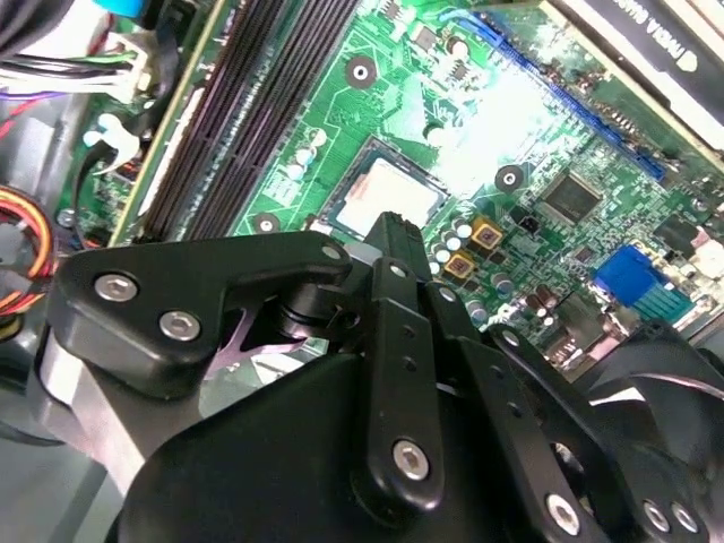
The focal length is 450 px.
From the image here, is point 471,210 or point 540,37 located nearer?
point 540,37

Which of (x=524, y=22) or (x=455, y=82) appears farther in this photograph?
(x=455, y=82)

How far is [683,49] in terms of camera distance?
3.92 inches

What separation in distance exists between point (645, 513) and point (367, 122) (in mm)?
148

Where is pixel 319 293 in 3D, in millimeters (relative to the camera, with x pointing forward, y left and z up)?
(109, 10, -6)

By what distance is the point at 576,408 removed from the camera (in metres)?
0.10

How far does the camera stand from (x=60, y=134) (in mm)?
184

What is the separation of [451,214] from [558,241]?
0.173ft

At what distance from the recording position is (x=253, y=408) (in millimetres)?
67

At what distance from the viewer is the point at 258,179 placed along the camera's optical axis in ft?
0.60

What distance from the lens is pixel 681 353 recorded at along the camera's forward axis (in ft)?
0.49

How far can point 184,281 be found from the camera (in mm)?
80

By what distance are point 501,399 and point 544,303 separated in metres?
0.14

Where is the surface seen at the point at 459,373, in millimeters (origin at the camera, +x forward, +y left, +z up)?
(96, -21, -22)

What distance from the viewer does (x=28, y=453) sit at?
0.718ft

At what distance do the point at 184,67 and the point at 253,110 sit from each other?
0.04m

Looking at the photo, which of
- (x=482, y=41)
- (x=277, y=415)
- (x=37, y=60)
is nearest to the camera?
(x=277, y=415)
